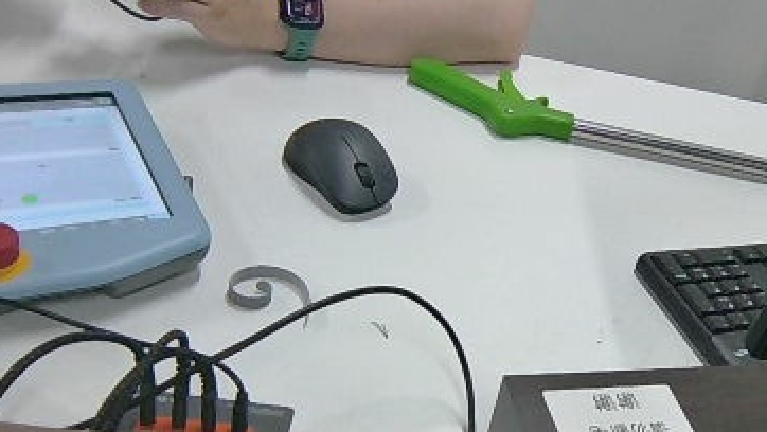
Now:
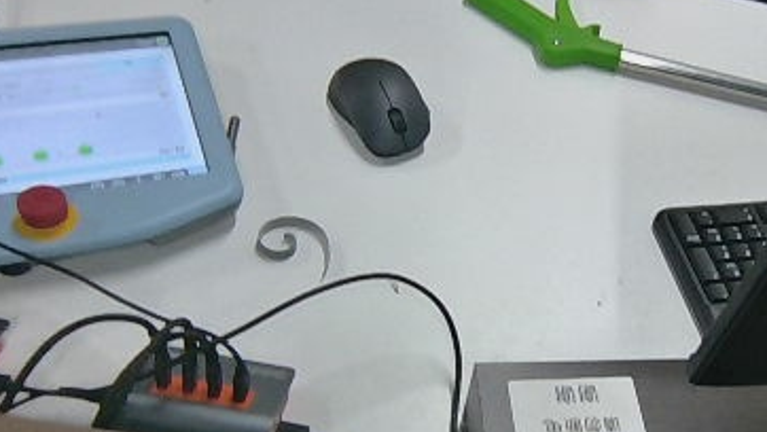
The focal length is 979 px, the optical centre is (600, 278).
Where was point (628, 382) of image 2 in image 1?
[665, 389]
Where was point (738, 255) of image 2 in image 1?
[728, 289]
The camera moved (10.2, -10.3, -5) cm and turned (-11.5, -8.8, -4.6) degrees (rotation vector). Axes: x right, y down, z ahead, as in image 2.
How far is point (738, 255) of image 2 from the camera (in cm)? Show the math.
Same point in image 1: (728, 289)
Lens distortion: small
With the camera's turn undone = (728, 289) rotated by (11.5, 8.8, 4.6) degrees = (896, 104)
Disparity in x = 896 − 738 = 158 px
Pixels from centre = 896 − 600 = 296 px
Depth = (focal length × move right − pixels from centre × move ahead) / disparity = (979 × 10.2 − 296 × (-5)) / 158 = (9985.8 − (-1480)) / 158 = 11465.8 / 158 = 72.6 cm
